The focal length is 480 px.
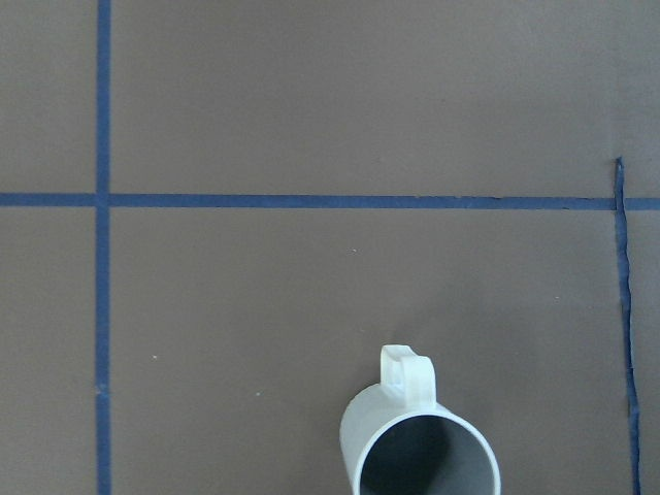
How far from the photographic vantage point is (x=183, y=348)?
348mm

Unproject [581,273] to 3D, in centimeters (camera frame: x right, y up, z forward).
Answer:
(19.7, -1.8, 37.7)

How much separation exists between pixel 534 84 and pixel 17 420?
1.517 feet

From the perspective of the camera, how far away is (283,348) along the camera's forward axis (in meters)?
0.354

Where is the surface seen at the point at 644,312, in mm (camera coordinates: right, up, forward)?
(248, -50, 378)

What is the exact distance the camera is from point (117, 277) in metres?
0.348

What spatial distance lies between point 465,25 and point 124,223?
0.306 metres

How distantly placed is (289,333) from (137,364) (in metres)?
0.110

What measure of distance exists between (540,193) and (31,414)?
41.1cm

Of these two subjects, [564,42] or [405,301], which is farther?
[564,42]

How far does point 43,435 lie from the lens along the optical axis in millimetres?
336

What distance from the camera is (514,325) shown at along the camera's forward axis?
370 mm

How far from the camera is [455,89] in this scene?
0.379m

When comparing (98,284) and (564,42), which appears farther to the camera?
(564,42)

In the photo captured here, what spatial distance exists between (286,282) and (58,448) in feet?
0.647

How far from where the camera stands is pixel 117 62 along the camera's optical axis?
35.8 cm

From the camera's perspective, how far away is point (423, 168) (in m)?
0.372

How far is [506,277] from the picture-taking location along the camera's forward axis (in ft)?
1.221

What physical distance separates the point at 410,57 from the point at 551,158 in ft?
0.450

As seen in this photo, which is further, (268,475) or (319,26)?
(319,26)

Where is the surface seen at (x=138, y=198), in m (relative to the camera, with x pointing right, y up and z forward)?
(-0.141, 0.038, 0.353)
